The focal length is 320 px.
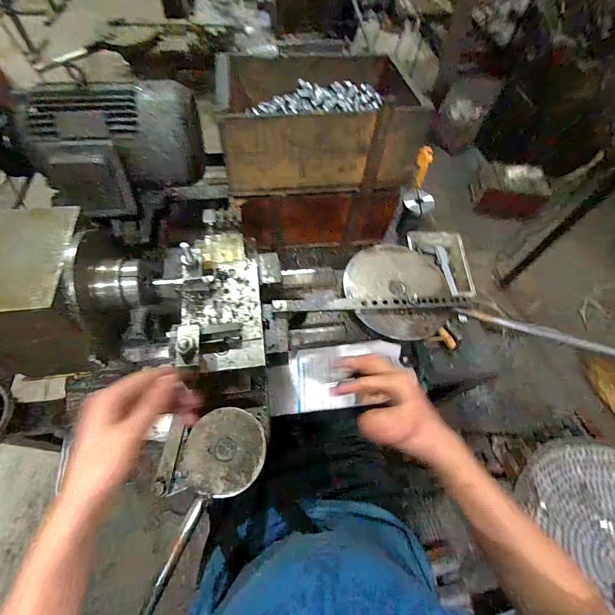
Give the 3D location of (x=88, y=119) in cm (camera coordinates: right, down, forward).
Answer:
(-38.2, -32.8, 53.8)

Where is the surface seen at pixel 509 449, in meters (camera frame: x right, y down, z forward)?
(0.396, 0.277, 0.653)

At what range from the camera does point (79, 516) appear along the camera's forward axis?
0.238 metres

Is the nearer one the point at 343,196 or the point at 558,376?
the point at 343,196

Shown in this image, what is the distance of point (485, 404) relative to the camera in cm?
68.4

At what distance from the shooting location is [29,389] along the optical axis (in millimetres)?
600

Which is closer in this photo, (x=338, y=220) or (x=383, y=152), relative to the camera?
(x=383, y=152)

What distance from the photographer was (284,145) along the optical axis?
55.2 cm

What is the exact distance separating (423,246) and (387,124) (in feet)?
1.059

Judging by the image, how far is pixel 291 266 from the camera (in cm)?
76.8

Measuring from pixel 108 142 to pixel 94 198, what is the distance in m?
0.104

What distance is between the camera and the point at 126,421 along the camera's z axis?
0.267 meters

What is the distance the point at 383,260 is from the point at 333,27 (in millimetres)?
953

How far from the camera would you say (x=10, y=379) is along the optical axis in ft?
1.861

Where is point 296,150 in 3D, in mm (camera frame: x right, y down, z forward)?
(-21, -281, 562)

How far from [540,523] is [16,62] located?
1.381m

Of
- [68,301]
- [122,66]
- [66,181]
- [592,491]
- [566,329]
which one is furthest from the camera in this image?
[566,329]

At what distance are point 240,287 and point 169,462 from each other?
24.6cm

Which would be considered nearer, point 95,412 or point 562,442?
point 95,412

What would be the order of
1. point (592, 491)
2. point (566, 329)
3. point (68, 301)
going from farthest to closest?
1. point (566, 329)
2. point (592, 491)
3. point (68, 301)

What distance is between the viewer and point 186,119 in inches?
22.57

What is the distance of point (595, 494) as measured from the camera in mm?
624

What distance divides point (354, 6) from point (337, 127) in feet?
2.508
